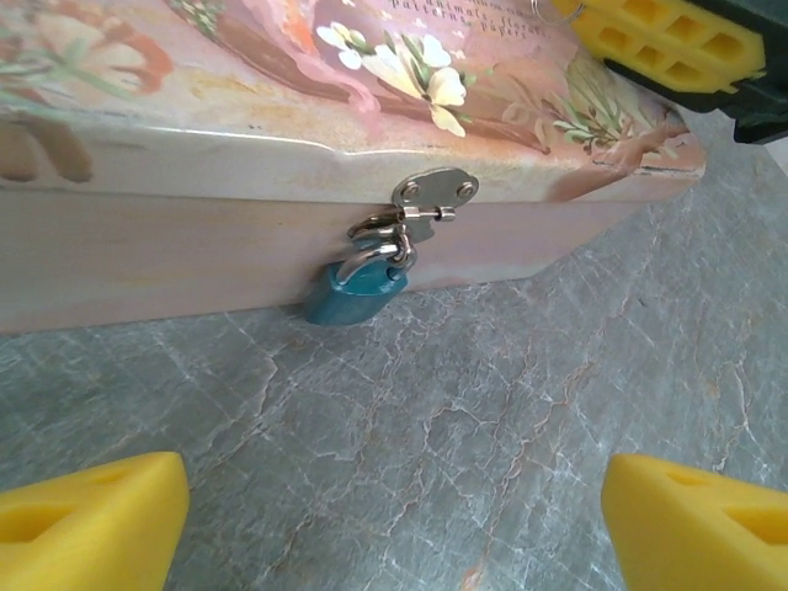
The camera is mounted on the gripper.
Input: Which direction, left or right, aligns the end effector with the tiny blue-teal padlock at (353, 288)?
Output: left
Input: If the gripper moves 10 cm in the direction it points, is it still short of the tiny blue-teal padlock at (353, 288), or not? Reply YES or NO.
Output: NO
